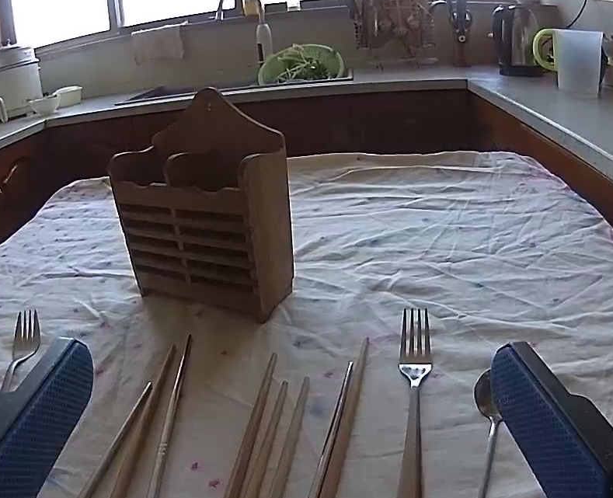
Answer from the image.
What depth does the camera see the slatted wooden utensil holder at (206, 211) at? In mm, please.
Its depth is about 371mm.
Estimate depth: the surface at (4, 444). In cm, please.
7cm, roughly.
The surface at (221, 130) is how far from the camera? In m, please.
Roughly 0.41m from the viewpoint.
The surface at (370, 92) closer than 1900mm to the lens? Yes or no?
yes
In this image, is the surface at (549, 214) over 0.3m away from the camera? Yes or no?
yes
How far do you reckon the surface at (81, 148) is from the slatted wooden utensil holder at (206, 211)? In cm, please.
It's about 136cm.
